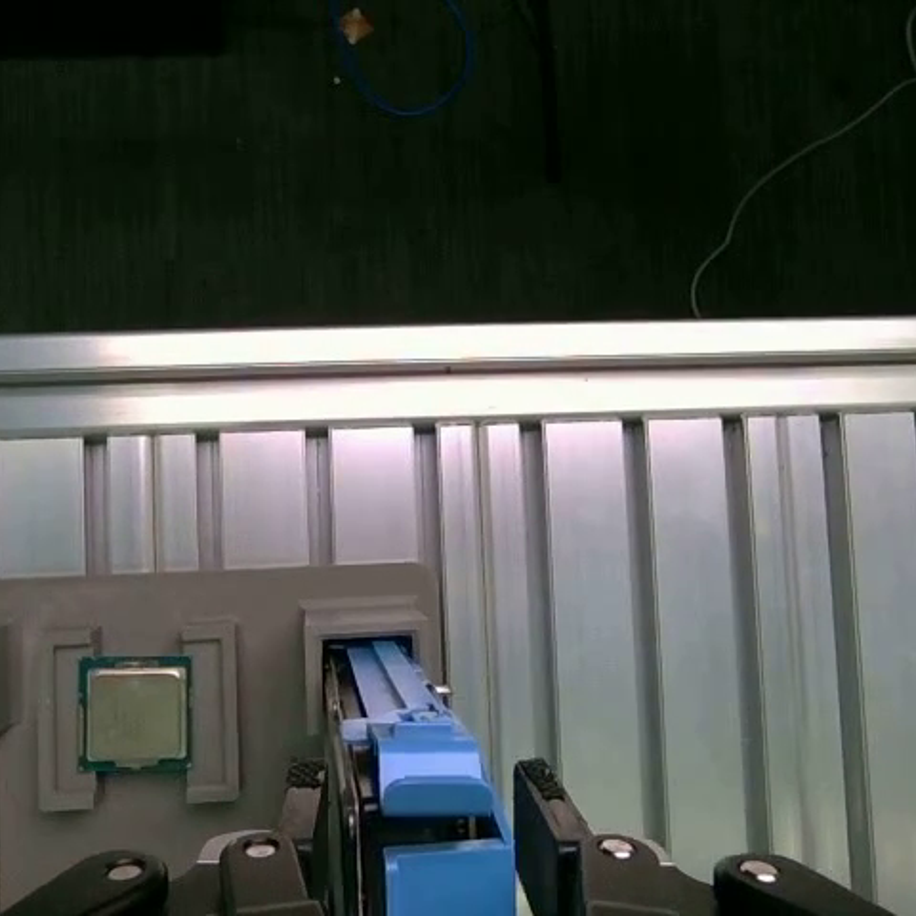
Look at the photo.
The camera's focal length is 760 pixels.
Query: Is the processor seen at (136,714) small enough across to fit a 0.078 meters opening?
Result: Yes
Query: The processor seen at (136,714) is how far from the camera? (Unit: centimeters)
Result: 24.6
